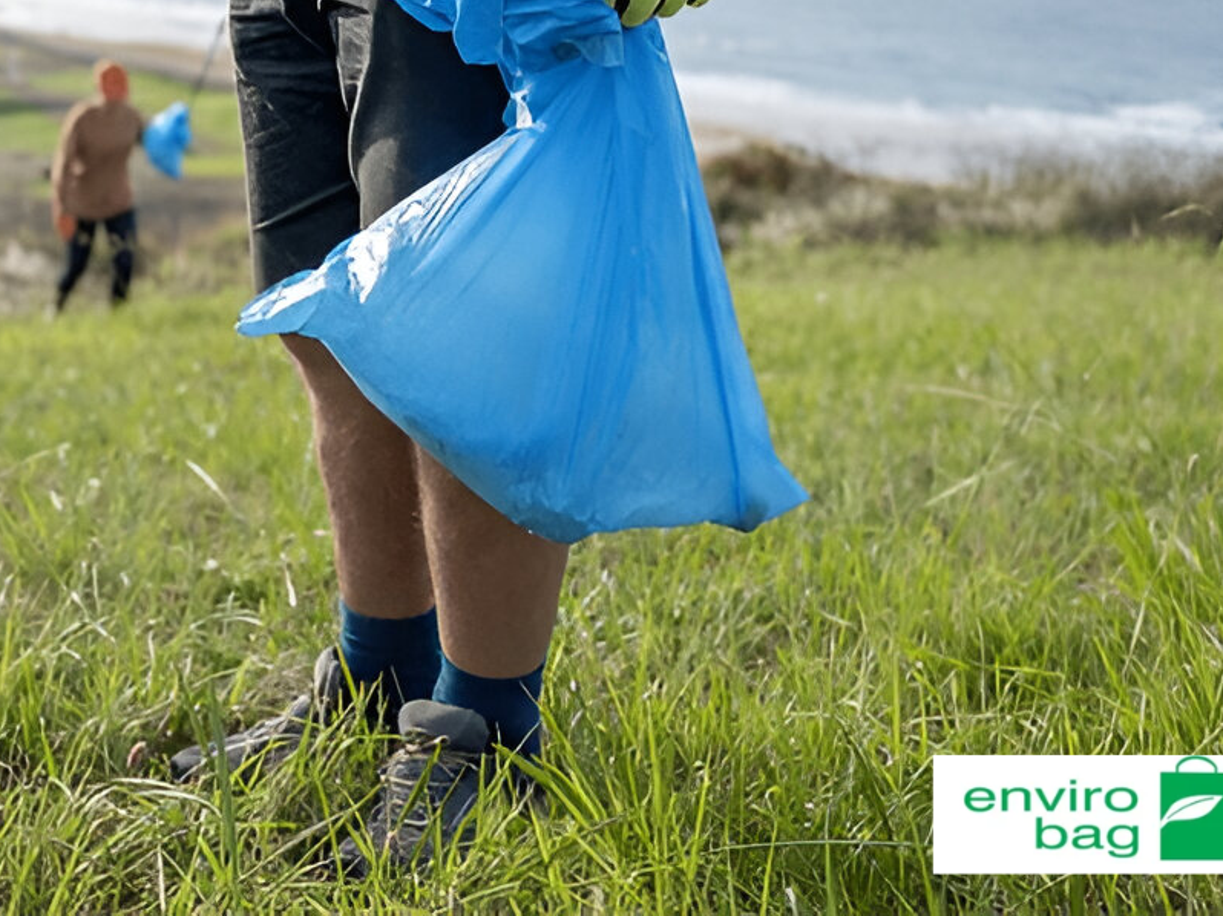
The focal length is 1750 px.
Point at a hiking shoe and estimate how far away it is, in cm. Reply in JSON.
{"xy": [422, 789], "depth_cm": 180.2}
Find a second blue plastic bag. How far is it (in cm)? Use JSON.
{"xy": [547, 255], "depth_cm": 161.5}
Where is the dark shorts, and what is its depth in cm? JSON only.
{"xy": [356, 43], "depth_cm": 176.1}
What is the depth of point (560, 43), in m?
1.652
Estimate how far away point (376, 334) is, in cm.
162.5
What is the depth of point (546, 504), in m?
1.607
